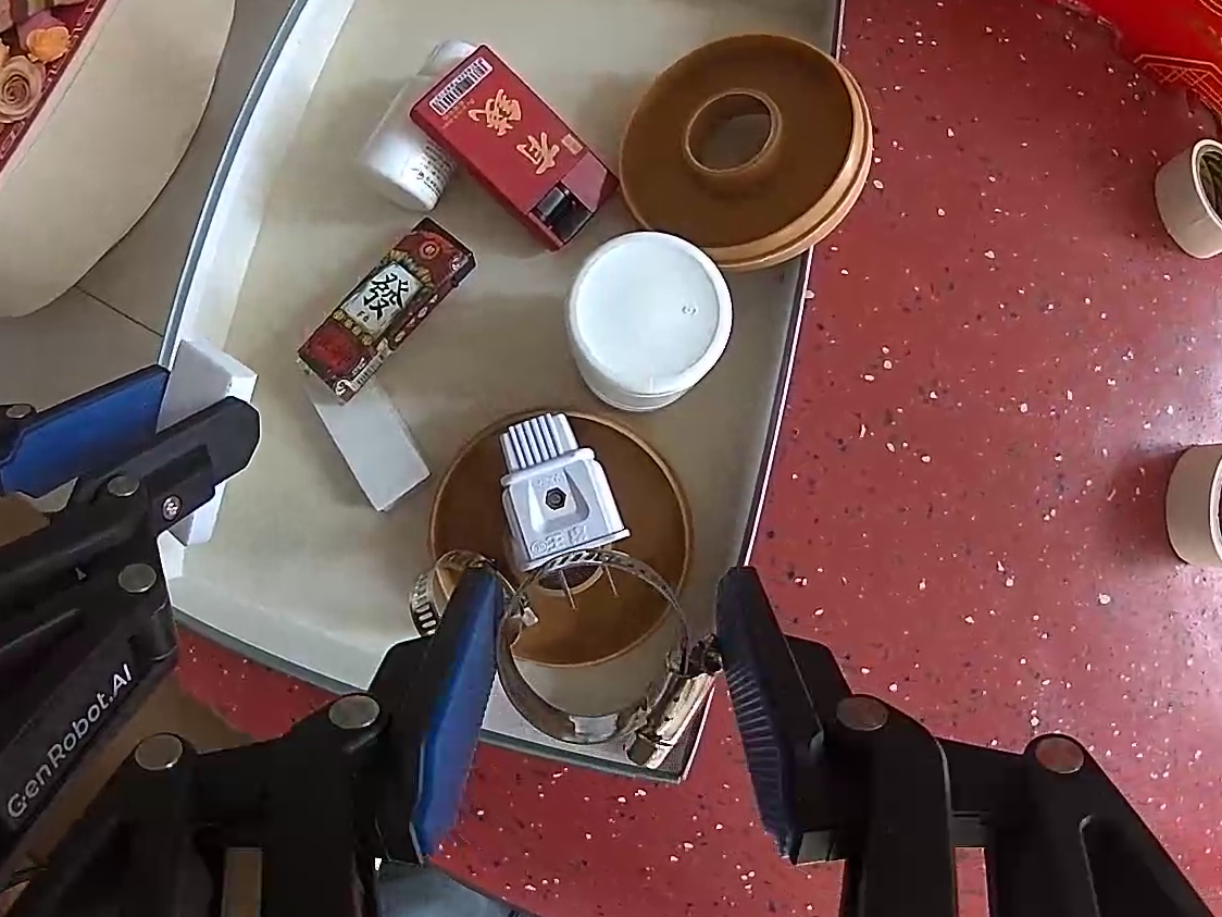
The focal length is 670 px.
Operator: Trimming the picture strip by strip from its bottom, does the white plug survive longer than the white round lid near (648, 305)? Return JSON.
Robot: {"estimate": "no"}
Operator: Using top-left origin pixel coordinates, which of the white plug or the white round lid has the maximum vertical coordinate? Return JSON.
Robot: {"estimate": "the white plug"}
